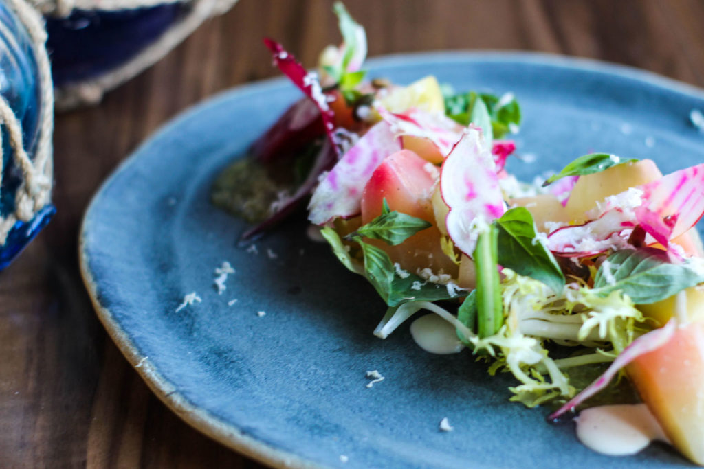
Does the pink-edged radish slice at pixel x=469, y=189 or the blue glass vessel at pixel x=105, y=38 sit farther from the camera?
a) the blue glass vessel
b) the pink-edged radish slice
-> a) the blue glass vessel
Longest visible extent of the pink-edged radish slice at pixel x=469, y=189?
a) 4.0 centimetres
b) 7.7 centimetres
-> a) 4.0 centimetres
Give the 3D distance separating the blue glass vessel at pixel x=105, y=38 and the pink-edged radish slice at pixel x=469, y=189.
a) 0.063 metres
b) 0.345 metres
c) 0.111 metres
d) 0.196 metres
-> d) 0.196 metres
